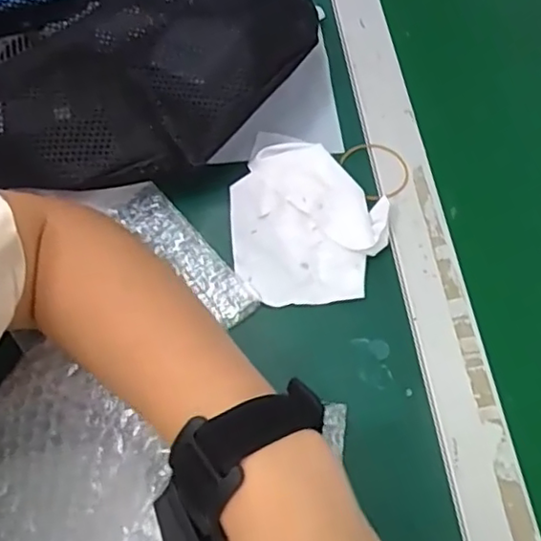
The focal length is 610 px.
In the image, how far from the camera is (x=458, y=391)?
36.0cm

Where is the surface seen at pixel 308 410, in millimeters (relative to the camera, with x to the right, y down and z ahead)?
(17, 59, 266)

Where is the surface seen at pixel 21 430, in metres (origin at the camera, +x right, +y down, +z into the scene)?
(-0.130, 0.083, 0.337)

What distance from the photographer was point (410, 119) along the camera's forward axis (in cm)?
44.9

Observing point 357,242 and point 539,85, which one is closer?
point 357,242

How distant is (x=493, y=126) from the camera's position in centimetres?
56.8

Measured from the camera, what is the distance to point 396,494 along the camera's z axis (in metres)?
0.340

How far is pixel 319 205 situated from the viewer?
0.403 m

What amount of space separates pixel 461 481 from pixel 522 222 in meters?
0.292

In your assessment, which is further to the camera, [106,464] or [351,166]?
[351,166]

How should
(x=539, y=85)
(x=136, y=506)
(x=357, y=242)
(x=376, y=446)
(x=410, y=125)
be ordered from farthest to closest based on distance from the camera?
(x=539, y=85), (x=410, y=125), (x=357, y=242), (x=376, y=446), (x=136, y=506)

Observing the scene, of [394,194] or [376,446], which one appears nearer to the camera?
[376,446]

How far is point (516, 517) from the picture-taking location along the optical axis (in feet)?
1.083

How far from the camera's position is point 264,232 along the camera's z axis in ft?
1.344

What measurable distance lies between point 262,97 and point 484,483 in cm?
27.1

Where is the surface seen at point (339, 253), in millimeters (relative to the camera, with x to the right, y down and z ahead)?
(46, -12, 395)

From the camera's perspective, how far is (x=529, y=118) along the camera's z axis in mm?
541

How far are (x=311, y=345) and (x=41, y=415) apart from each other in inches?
6.04

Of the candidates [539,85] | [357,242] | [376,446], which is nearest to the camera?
[376,446]

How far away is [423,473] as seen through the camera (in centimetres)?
34.1

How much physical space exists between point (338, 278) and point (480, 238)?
24.8 centimetres

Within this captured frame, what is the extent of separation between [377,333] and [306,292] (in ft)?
0.170

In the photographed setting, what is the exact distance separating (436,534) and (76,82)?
13.42 inches
